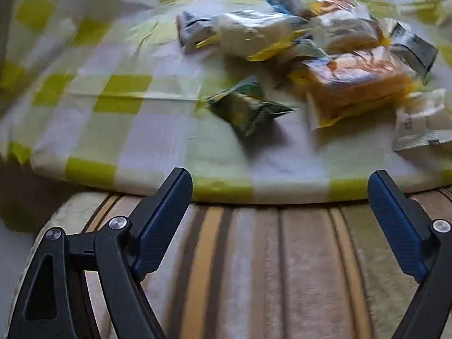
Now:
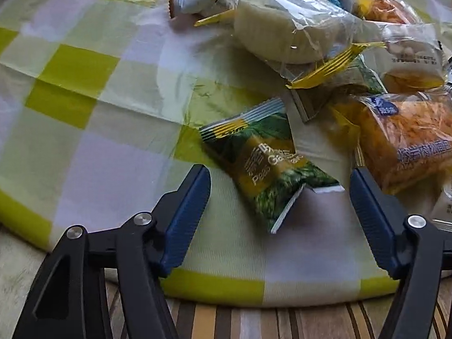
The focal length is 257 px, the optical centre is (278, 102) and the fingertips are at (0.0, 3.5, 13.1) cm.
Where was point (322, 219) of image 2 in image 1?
[291, 139]
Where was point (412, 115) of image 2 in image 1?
[344, 64]
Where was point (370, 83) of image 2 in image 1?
[314, 54]
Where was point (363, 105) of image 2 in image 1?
[306, 65]
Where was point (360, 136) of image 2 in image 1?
[309, 85]
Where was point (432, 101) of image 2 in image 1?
[366, 54]
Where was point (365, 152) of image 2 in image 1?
[312, 94]
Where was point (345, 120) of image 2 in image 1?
[299, 79]
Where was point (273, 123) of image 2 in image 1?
[249, 87]
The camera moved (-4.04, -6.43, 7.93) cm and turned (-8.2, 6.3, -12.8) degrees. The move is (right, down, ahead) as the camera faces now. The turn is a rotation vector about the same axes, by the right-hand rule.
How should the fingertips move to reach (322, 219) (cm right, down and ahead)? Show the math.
In image 1: (291, 139)
Lens distortion: noticeable, but triangulation still works here
Corrected for the turn = (291, 139) rotated by (8.2, -6.3, 12.8) degrees = (259, 101)
Shift in y = 101 - 219 = -118 px
Pixels from centre = 101 - 102 = -1 px
Depth = (focal length * move down - pixels from centre * move ahead) / shift = (257 * (-6.43) - (-1) * 7.93) / (-118) = (-1652.51 - (-7.93)) / (-118) = -1644.58 / (-118) = 13.9 cm
Right of the camera: about 2.6 cm
Down from the camera: about 6.9 cm
Offset = (right, down, depth) - fingertips = (2.6, 6.9, 13.9) - (0.0, 3.5, 13.1) = (2.6, 3.4, 0.8) cm
Between the fingers? no
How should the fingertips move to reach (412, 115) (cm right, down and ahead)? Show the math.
In image 1: (344, 64)
Lens distortion: too large to triangulate
Depth: about 14.8 cm
Right of the camera: about 8.5 cm
Down from the camera: about 0.8 cm
Offset = (right, down, depth) - fingertips = (8.5, 0.8, 14.8) - (0.0, 3.5, 13.1) = (8.5, -2.7, 1.7) cm
Between the fingers? no
